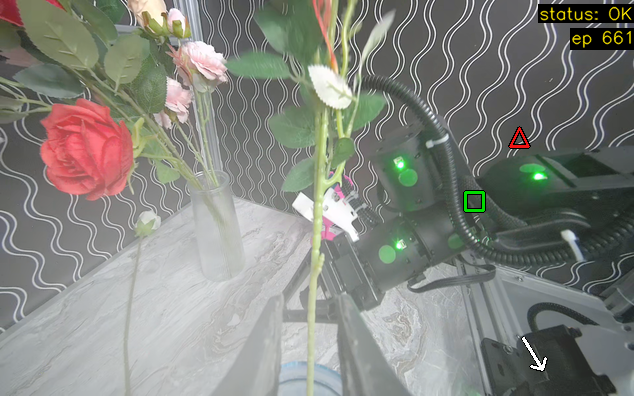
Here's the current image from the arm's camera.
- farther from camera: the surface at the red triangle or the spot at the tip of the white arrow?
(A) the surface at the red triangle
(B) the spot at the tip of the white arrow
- (A)
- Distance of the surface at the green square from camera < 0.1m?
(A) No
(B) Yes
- (A)
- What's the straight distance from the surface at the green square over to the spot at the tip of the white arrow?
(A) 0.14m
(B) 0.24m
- (B)
